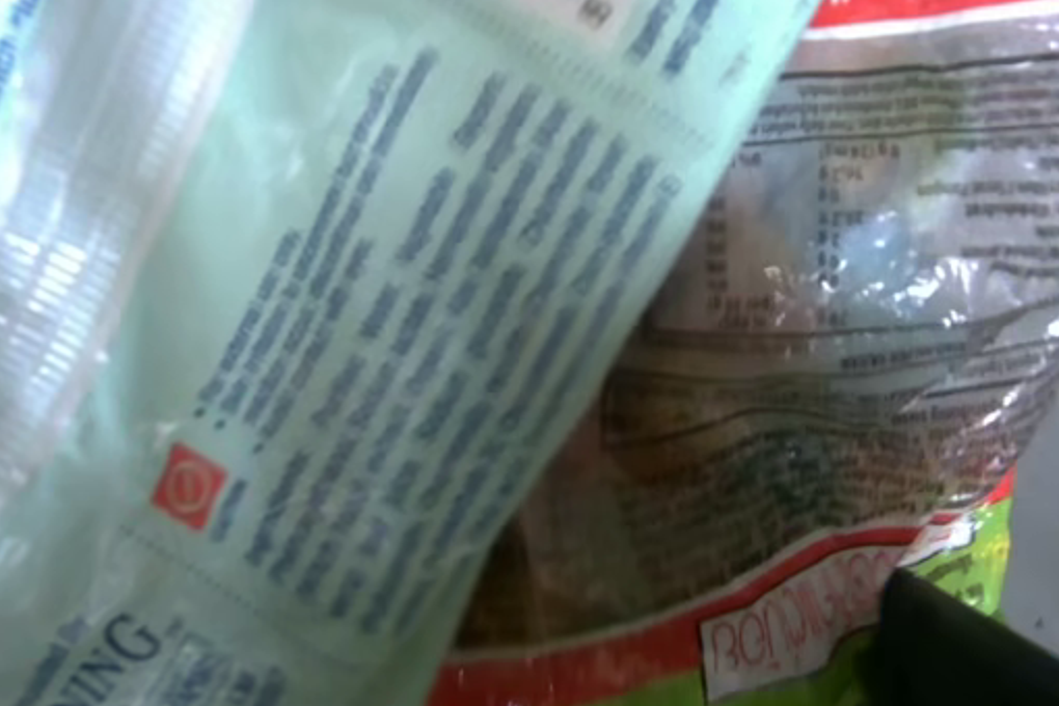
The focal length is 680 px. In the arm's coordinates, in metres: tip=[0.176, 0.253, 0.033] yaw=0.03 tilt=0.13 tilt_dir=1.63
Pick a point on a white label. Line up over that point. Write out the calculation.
White label: pixel (771, 640)
Where the gripper would land: (516, 596)
Error right in the picture ≈ 0.036 m
Error up in the picture ≈ -0.004 m
Picture right, in the arm's axes = (cos(yaw), sin(yaw)) = (cos(0.03), sin(0.03)) = (1.000, 0.030)
Picture up, in the arm's axes = (-sin(yaw), cos(yaw)) = (-0.030, 1.000)
Move = error right · picture right + error up · picture up = 0.036 · (1.000, 0.030) + (-0.004) · (-0.030, 1.000) = (0.036, -0.003) m
New position = tip + move = (0.176, 0.253) + (0.036, -0.003) = (0.212, 0.250) m
Distance to move = √(0.036² + (-0.003)²) = 0.036 m
Already lined up (within 0.02 m)? 0.036 ≥ 0.02, so no
